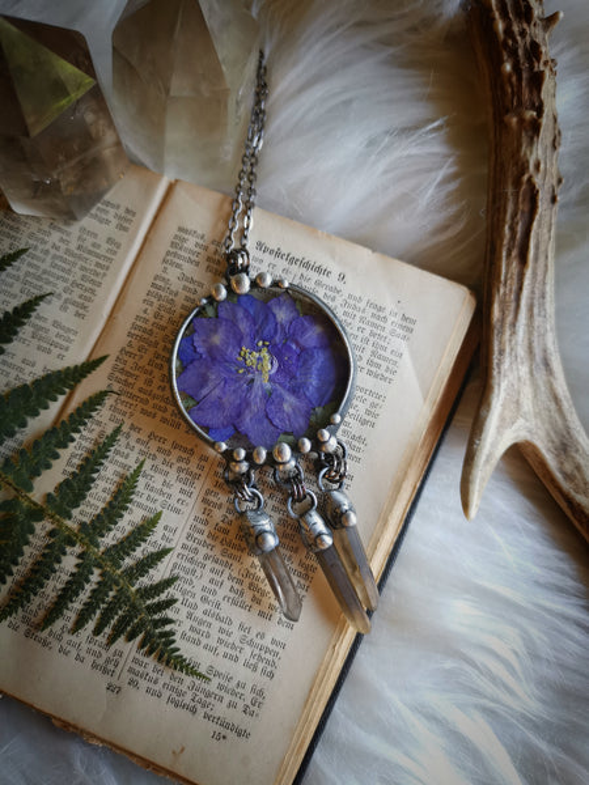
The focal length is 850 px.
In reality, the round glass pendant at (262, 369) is 0.045 metres wide.
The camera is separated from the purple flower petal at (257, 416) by 0.206 metres.
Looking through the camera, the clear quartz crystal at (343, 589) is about 0.199 metres away.
